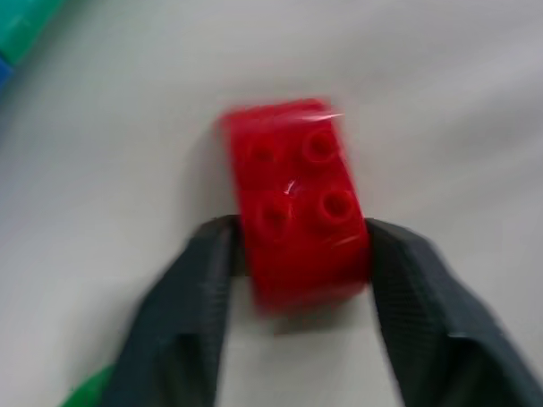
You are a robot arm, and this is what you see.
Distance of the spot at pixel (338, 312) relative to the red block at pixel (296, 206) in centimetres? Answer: 3.2 cm.
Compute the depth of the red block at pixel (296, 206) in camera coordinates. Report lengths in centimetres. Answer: 8.9 cm.
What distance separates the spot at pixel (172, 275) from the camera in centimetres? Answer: 7.1 cm.
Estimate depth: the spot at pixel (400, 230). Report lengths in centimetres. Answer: 8.6 cm.
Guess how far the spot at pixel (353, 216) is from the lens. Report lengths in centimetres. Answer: 8.8 cm.
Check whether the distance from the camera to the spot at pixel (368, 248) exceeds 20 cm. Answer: No.
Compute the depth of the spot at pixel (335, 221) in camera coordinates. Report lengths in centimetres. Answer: 8.8 cm.
